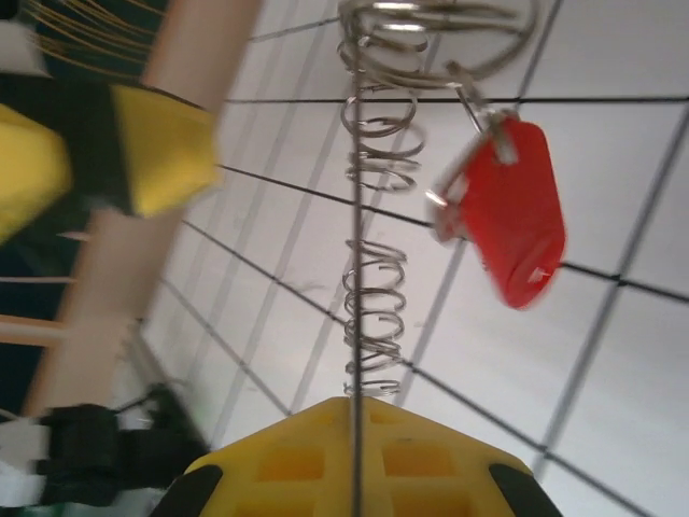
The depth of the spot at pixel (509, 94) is 11.7 in.
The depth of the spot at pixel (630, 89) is 9.5 in.
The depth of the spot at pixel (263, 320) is 17.7 in.
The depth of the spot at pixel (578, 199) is 9.7 in.
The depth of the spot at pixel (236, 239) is 21.0 in.
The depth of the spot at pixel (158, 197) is 6.6 in.
